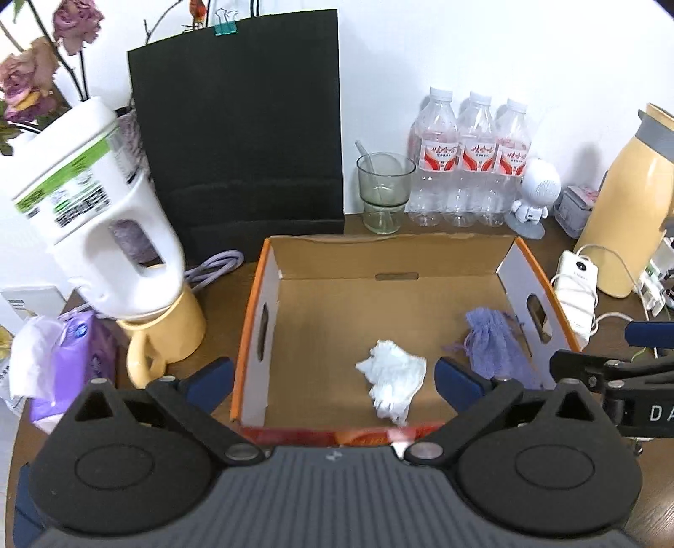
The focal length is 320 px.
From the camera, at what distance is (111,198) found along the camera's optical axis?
0.191 metres

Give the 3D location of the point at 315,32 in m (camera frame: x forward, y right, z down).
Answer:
(0.240, -0.020, -0.248)

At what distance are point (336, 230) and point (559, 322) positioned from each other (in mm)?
303

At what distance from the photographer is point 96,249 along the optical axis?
21.4 centimetres

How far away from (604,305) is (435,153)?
14.25 inches

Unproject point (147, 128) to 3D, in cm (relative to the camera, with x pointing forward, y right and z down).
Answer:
(30.1, -23.1, -18.8)

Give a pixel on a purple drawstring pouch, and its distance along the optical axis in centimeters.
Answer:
[493,344], 30.6 centimeters

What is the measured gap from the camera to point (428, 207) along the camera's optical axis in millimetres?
477

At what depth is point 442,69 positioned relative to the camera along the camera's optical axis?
0.350 meters

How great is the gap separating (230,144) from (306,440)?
0.320 metres

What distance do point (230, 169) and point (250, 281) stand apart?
0.497ft

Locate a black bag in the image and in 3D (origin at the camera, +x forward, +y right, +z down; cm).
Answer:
(240, 122), at (31.2, -10.8, -18.1)

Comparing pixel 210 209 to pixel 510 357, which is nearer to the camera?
pixel 510 357

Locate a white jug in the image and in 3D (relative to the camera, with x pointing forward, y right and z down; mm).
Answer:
(97, 236), at (207, -201, -39)

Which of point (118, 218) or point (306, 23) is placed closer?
point (118, 218)

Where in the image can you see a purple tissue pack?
[63,363]

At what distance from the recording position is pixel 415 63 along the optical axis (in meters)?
0.347

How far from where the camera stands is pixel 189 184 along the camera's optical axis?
36.2cm

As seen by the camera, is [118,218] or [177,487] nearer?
[177,487]

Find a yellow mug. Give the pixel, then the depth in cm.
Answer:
(164, 337), 29.7 cm

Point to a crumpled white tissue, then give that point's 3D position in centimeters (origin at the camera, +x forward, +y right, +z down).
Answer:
(394, 380), at (28.7, 5.6, 9.3)

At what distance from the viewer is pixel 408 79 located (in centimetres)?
36.6

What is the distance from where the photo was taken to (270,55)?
0.851 feet
